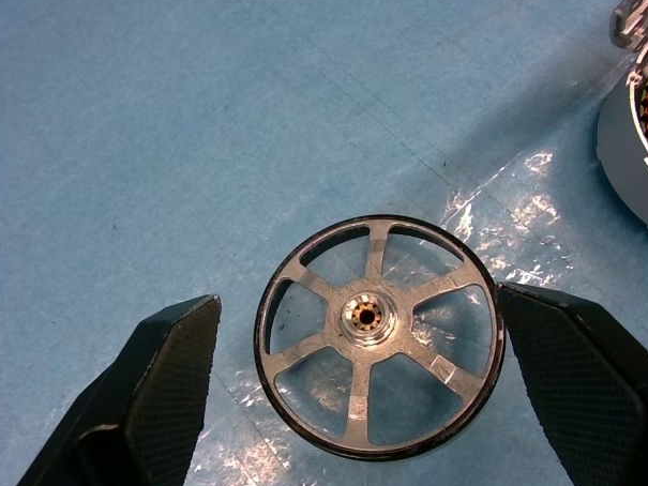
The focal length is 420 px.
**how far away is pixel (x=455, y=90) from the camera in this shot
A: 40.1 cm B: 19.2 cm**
B

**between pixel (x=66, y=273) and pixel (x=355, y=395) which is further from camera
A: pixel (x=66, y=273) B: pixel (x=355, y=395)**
A

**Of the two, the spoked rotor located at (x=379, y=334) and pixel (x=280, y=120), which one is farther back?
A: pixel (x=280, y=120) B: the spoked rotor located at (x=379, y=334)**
A

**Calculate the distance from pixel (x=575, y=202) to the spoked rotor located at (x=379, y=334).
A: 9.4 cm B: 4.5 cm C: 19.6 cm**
A

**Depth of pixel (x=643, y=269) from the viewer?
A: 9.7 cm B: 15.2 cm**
B

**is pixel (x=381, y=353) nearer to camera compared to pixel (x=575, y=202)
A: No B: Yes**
B

